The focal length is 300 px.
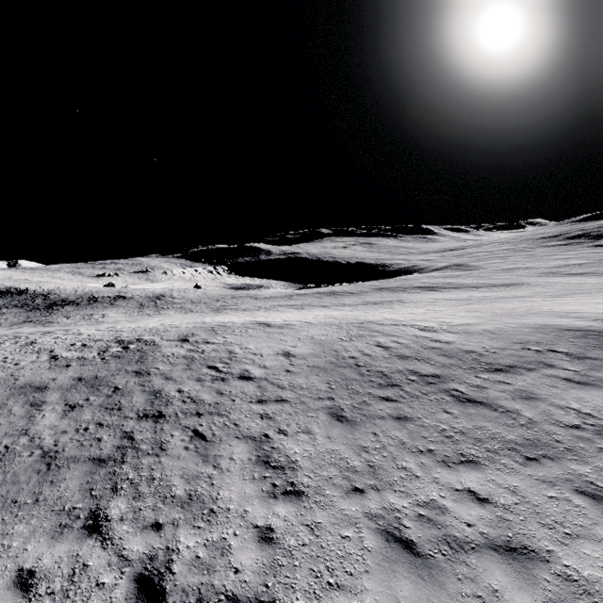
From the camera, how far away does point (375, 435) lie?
8.22 m

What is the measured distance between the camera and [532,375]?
35.7ft

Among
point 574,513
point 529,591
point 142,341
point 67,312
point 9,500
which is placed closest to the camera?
point 529,591

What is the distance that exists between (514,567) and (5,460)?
476 inches

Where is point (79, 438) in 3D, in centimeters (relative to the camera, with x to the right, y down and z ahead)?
(-672, 415, 912)

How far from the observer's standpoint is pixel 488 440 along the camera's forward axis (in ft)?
25.2

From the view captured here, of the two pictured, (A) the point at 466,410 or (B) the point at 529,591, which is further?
(A) the point at 466,410

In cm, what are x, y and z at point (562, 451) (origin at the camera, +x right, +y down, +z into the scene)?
(612, 352, 706)

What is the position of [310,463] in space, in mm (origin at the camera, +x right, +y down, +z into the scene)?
(219, 3955, 7379)

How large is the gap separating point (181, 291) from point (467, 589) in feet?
253

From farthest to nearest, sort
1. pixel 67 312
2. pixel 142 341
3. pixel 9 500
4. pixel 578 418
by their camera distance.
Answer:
1. pixel 67 312
2. pixel 142 341
3. pixel 578 418
4. pixel 9 500

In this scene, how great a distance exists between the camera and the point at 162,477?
7281mm

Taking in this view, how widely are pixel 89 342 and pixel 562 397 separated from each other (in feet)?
81.2

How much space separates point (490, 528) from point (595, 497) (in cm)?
234

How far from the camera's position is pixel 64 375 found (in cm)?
1415

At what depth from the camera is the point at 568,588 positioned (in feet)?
14.2

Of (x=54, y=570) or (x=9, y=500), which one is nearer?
(x=54, y=570)

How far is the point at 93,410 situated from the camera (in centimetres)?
1078

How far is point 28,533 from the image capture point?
6.02 meters

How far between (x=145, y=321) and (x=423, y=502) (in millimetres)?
36546

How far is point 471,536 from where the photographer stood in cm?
521

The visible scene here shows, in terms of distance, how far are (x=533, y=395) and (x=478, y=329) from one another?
8.35 m
